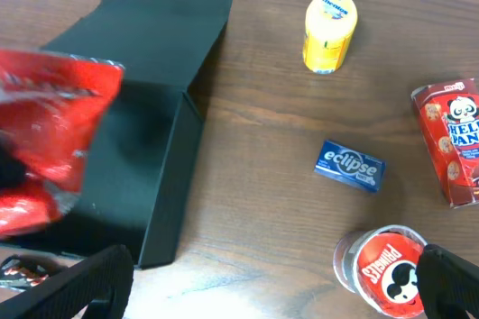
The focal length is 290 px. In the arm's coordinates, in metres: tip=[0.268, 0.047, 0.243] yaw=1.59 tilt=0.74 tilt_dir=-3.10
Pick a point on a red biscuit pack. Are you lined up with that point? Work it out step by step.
Red biscuit pack: at (475, 175)
Going straight down, the gripper lands at: (280, 259)
Gap right in the picture ≈ 0.211 m
Gap up in the picture ≈ 0.086 m
Picture right, in the arm's axes = (cos(yaw), sin(yaw)) = (cos(1.59), sin(1.59)) = (-0.019, 1.000)
Picture up, in the arm's axes = (-sin(yaw), cos(yaw)) = (-1.000, -0.019)
Move = gap right × picture right + gap up × picture up = 0.211 × (-0.019, 1.000) + 0.086 × (-1.000, -0.019) = (-0.090, 0.209) m
Goal = tip + move = (0.268, 0.047) + (-0.090, 0.209) = (0.178, 0.256) m
Distance to move = √((-0.090)² + 0.209²) = 0.228 m
Lined up (within 0.02 m)? 0.228 ≥ 0.02, so no
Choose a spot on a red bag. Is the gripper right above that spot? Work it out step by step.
Red bag: at (48, 104)
Going straight down, the gripper lands at: (280, 259)
Gap right in the picture ≈ -0.157 m
Gap up in the picture ≈ 0.101 m
Picture right, in the arm's axes = (cos(yaw), sin(yaw)) = (cos(1.59), sin(1.59)) = (-0.019, 1.000)
Picture up, in the arm's axes = (-sin(yaw), cos(yaw)) = (-1.000, -0.019)
Move = gap right × picture right + gap up × picture up = -0.157 × (-0.019, 1.000) + 0.101 × (-1.000, -0.019) = (-0.098, -0.159) m
Goal = tip + move = (0.268, 0.047) + (-0.098, -0.159) = (0.170, -0.112) m
Distance to move = √((-0.098)² + (-0.159)²) = 0.187 m
Lined up (within 0.02 m)? 0.187 ≥ 0.02, so no
